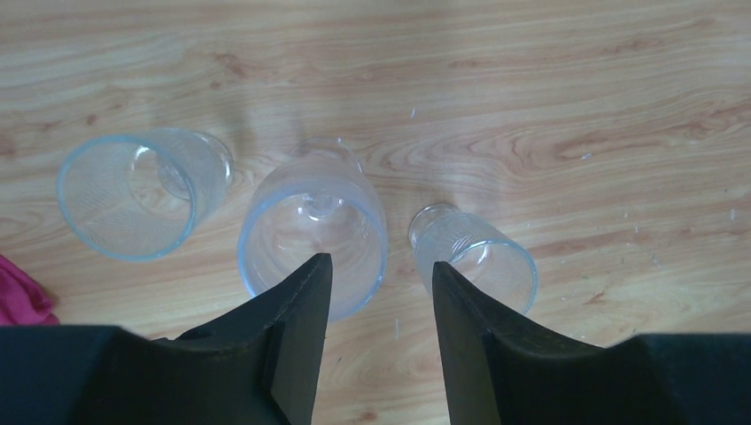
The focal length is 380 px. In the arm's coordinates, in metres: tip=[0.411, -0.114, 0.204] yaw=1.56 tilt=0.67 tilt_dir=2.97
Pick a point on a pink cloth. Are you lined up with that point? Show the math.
Pink cloth: pixel (24, 300)
Where the gripper would land if it went straight down: (356, 193)
Offset right in the picture ≈ -0.263 m
Offset up in the picture ≈ -0.083 m
Picture right, in the arm's axes = (cos(yaw), sin(yaw)) = (cos(1.56), sin(1.56)) = (0.011, 1.000)
Picture up, in the arm's axes = (-sin(yaw), cos(yaw)) = (-1.000, 0.011)
Move = offset right * picture right + offset up * picture up = -0.263 * (0.011, 1.000) + (-0.083) * (-1.000, 0.011) = (0.080, -0.264) m
Target = tip + move = (0.411, -0.114) + (0.080, -0.264) = (0.491, -0.378) m
Distance to move = sqrt(0.080^2 + (-0.264)^2) = 0.276 m
Lined up (within 0.02 m)? 0.276 >= 0.02, so no
